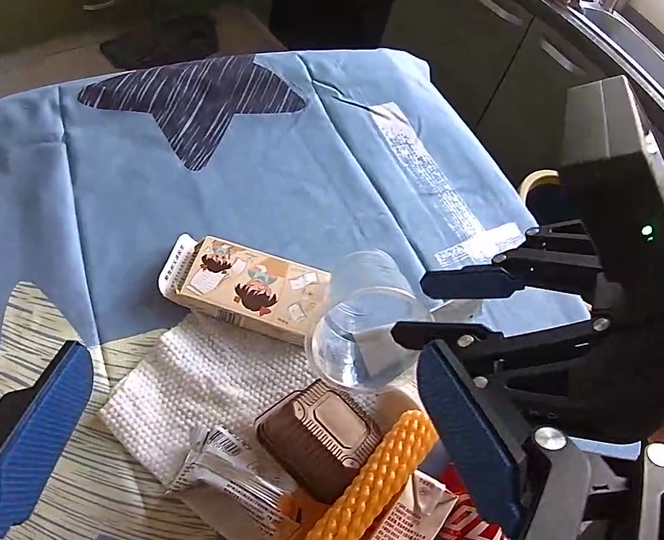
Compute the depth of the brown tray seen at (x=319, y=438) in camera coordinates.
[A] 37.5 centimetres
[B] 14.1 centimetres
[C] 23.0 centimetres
[C]
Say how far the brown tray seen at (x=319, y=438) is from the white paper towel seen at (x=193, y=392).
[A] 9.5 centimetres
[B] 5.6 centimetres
[A]
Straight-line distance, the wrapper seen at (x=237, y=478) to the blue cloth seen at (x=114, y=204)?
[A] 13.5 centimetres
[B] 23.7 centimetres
[B]
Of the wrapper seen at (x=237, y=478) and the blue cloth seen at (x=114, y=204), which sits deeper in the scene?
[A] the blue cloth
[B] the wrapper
[A]
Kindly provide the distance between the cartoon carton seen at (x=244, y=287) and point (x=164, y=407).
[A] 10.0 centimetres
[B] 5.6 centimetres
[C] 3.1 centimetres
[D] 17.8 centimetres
[A]
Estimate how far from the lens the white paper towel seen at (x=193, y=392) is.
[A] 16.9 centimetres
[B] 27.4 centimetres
[B]
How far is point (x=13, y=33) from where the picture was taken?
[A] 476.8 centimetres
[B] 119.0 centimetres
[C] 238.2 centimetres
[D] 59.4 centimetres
[B]
